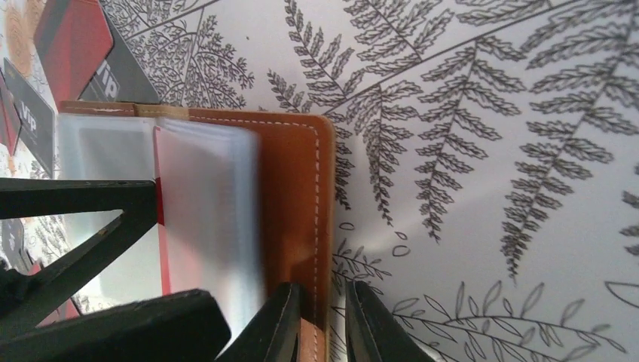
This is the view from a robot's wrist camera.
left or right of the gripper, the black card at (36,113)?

Left.

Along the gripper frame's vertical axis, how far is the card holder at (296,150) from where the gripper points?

1.6 in up.

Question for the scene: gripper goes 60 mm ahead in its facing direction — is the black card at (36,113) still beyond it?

Yes.

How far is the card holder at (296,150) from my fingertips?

Approximately 1.7 in.

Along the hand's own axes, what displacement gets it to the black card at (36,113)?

7.9 in left, 0.8 in up, 5.6 in forward.

